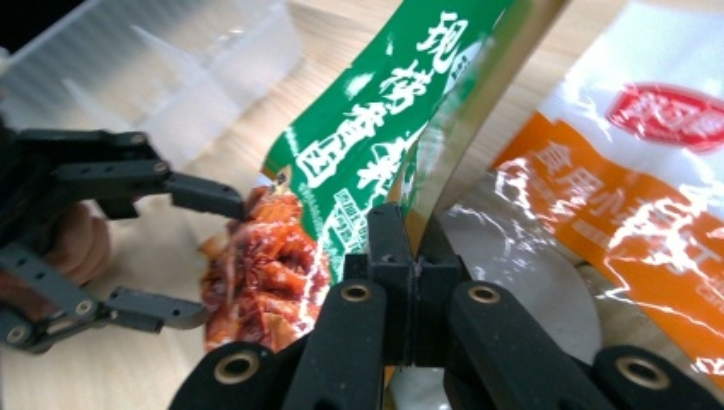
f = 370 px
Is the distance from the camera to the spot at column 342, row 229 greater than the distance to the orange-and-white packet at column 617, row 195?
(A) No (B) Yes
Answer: B
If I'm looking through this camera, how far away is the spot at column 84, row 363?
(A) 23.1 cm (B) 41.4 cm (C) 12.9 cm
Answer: A
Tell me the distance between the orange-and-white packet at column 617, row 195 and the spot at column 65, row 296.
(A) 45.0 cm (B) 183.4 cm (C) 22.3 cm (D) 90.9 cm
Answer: C
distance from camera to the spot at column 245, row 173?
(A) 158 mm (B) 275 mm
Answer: B
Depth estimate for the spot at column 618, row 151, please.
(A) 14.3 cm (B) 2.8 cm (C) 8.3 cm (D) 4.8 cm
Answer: A
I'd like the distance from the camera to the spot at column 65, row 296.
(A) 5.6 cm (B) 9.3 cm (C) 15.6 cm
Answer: C
